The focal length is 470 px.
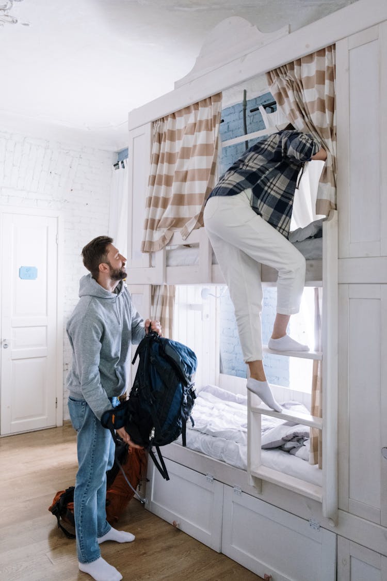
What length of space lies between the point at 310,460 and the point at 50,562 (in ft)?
4.78

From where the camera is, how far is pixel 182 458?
9.17ft

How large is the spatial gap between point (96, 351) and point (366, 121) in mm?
1585

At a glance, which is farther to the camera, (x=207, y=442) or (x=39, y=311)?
(x=39, y=311)

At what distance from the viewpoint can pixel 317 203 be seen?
2.01 m

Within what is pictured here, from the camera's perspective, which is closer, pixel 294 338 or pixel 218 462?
pixel 218 462

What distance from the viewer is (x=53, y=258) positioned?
4.85m

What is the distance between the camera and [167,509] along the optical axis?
9.35 feet

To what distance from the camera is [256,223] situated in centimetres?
206

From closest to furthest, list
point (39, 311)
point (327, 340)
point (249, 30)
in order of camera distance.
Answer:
1. point (327, 340)
2. point (249, 30)
3. point (39, 311)

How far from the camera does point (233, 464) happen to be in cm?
248

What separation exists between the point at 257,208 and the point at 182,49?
1.60m

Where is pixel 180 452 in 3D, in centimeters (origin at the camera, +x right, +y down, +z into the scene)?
(-8, 98, 281)

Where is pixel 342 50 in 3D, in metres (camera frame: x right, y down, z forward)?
(0.65, -1.05, 2.03)

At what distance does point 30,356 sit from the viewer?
469 centimetres

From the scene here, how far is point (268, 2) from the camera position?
2539mm

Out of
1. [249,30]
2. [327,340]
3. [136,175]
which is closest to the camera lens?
[327,340]

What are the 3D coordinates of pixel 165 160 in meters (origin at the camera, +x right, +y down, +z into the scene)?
(-0.18, -0.81, 2.91)

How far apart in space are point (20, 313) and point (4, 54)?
93.9 inches

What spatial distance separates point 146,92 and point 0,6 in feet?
4.53

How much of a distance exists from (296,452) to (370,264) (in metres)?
1.04

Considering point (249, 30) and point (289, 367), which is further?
point (289, 367)

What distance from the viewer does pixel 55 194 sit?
4.88m
